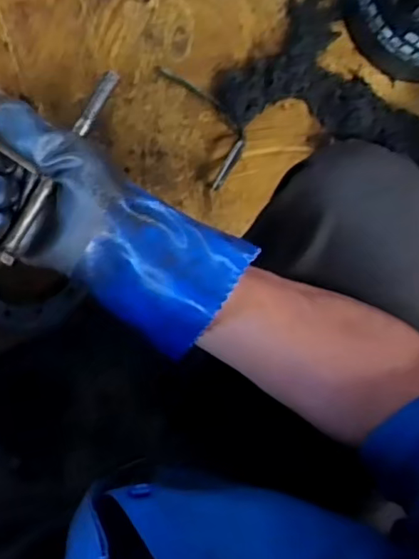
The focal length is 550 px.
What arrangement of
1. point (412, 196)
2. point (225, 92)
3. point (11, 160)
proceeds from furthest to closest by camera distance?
point (225, 92), point (412, 196), point (11, 160)

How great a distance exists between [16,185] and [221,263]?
15.3cm

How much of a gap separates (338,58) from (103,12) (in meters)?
0.399

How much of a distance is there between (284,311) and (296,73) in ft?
2.089

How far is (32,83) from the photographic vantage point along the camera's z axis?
0.846 meters

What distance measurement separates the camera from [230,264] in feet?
1.214

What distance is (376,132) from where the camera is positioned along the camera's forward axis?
37.21 inches

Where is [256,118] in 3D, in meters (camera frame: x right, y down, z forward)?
(0.071, -0.262, 0.952)

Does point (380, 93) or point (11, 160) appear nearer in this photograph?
point (11, 160)

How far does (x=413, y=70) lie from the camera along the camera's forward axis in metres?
0.978

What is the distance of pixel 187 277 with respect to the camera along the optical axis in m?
0.362

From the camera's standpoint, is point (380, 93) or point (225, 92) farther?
point (380, 93)

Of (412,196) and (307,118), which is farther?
(307,118)

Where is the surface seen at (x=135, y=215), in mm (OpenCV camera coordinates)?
(-50, -41, 363)

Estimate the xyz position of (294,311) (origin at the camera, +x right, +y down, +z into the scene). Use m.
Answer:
(0.056, 0.023, 0.388)

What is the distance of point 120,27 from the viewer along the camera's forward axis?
892mm

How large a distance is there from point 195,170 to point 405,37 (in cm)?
36.3

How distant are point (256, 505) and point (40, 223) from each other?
0.252 m

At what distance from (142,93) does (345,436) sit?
2.174ft

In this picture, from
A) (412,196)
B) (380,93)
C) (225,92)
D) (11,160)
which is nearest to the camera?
(11,160)

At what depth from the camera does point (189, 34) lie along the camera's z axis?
0.911 m

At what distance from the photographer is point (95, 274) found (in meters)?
0.378

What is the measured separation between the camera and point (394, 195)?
1.457ft
